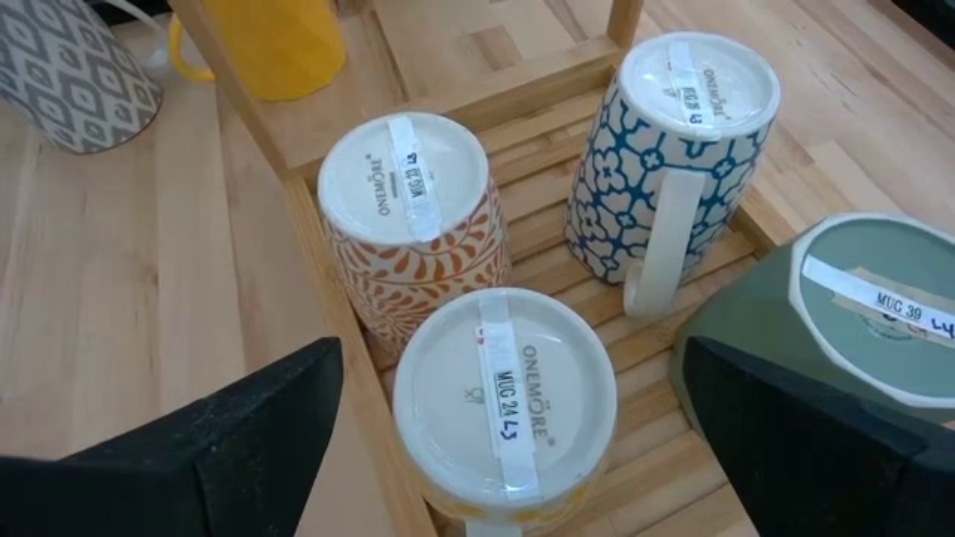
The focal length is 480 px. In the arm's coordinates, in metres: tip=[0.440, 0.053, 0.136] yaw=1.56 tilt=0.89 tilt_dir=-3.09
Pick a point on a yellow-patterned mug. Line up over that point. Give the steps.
Yellow-patterned mug: pixel (505, 391)
Where the gripper would land: (519, 394)
Offset right in the picture ~ -0.004 m
Offset up in the picture ~ 0.001 m
Picture right, in the arm's axes = (cos(yaw), sin(yaw)) = (cos(1.56), sin(1.56)) = (0.011, 1.000)
Picture up, in the arm's axes = (-sin(yaw), cos(yaw)) = (-1.000, 0.011)
Move = offset right * picture right + offset up * picture up = -0.004 * (0.011, 1.000) + 0.001 * (-1.000, 0.011) = (-0.001, -0.004) m
Goal = tip + move = (0.440, 0.053) + (-0.001, -0.004) = (0.439, 0.049) m
Distance to move = sqrt((-0.001)**2 + (-0.004)**2) = 0.004 m
Lined up to begin with (within 0.02 m)? 0.004 < 0.02, so yes
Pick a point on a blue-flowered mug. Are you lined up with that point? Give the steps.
Blue-flowered mug: pixel (679, 134)
Where the gripper would land: (519, 394)
Offset right in the picture ~ 0.066 m
Offset up in the picture ~ 0.101 m
Picture right, in the arm's axes = (cos(yaw), sin(yaw)) = (cos(1.56), sin(1.56)) = (0.011, 1.000)
Picture up, in the arm's axes = (-sin(yaw), cos(yaw)) = (-1.000, 0.011)
Move = offset right * picture right + offset up * picture up = 0.066 * (0.011, 1.000) + 0.101 * (-1.000, 0.011) = (-0.100, 0.067) m
Goal = tip + move = (0.440, 0.053) + (-0.100, 0.067) = (0.340, 0.120) m
Distance to move = sqrt((-0.100)**2 + 0.067**2) = 0.120 m
Lined up (within 0.02 m)? 0.120 >= 0.02, so no
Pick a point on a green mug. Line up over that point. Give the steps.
Green mug: pixel (864, 336)
Where the gripper would land: (519, 394)
Offset right in the picture ~ 0.112 m
Offset up in the picture ~ 0.021 m
Picture right, in the arm's axes = (cos(yaw), sin(yaw)) = (cos(1.56), sin(1.56)) = (0.011, 1.000)
Picture up, in the arm's axes = (-sin(yaw), cos(yaw)) = (-1.000, 0.011)
Move = offset right * picture right + offset up * picture up = 0.112 * (0.011, 1.000) + 0.021 * (-1.000, 0.011) = (-0.020, 0.112) m
Goal = tip + move = (0.440, 0.053) + (-0.020, 0.112) = (0.420, 0.165) m
Distance to move = sqrt((-0.020)**2 + 0.112**2) = 0.114 m
Lined up to begin with (within 0.02 m)? 0.114 >= 0.02, so no
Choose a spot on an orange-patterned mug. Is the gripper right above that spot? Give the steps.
Orange-patterned mug: pixel (406, 194)
Where the gripper would land: (519, 394)
Offset right in the picture ~ -0.038 m
Offset up in the picture ~ 0.075 m
Picture right, in the arm's axes = (cos(yaw), sin(yaw)) = (cos(1.56), sin(1.56)) = (0.011, 1.000)
Picture up, in the arm's axes = (-sin(yaw), cos(yaw)) = (-1.000, 0.011)
Move = offset right * picture right + offset up * picture up = -0.038 * (0.011, 1.000) + 0.075 * (-1.000, 0.011) = (-0.075, -0.037) m
Goal = tip + move = (0.440, 0.053) + (-0.075, -0.037) = (0.365, 0.016) m
Distance to move = sqrt((-0.075)**2 + (-0.037)**2) = 0.084 m
Lined up (within 0.02 m)? 0.084 >= 0.02, so no
